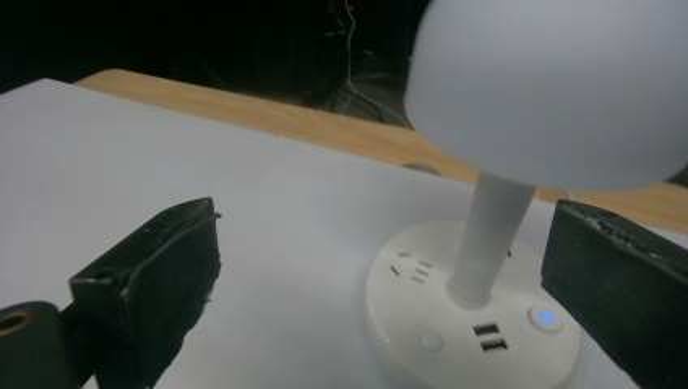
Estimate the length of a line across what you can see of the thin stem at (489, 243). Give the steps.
Actual size ≈ 1.9 cm
Edge pixels: (463, 236), (506, 249)
Apparent size = √((506 - 463)² + (249 - 236)²) = 45 px
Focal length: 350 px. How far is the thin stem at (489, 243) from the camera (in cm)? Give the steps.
Distance = focal length × actual size / apparent size = 350 × 1.9 / 45 = 14.8 cm
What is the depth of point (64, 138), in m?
0.384
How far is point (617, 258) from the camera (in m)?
0.068
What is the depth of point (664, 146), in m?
0.088
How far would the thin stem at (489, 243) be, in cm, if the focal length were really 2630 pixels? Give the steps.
Distance = focal length × actual size / apparent size = 2630 × 1.9 / 45 = 111.0 cm
